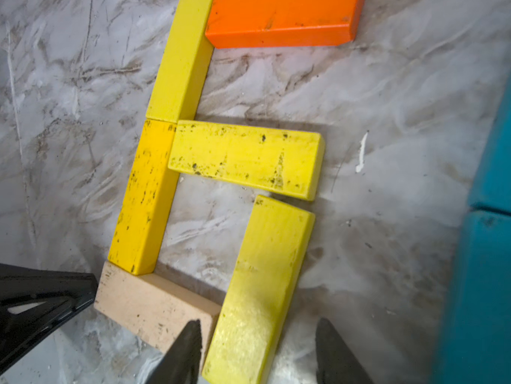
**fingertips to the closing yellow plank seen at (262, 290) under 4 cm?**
yes

